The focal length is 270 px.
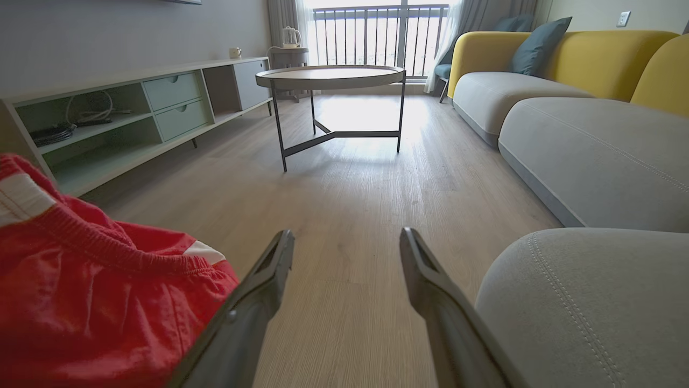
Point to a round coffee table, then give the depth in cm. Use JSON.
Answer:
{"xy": [331, 75], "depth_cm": 125.9}

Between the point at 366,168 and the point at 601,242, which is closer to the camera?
the point at 601,242

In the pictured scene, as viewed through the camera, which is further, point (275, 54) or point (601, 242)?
point (275, 54)

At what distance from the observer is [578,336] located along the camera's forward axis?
0.267 metres

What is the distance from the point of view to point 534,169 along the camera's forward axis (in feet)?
3.401

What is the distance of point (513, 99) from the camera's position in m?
1.383

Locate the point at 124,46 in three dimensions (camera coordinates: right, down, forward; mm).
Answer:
(-1252, -833, 1465)

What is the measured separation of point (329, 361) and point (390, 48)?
11.796 feet

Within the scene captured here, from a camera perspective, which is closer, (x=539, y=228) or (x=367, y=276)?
(x=367, y=276)

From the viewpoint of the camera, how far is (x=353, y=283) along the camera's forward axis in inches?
29.56

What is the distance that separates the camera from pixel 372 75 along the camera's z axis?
3.906 feet

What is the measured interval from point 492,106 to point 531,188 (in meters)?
0.619

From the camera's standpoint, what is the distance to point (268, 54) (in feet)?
9.665

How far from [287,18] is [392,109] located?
1.758m

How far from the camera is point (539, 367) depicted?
0.981ft

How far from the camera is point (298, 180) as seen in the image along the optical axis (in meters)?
1.326

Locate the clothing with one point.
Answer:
[96,291]

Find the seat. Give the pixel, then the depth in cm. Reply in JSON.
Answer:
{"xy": [592, 297], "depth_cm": 28.5}

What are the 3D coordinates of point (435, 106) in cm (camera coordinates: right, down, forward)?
(87.8, -82.1, 254.4)

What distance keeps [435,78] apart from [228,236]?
9.914 ft
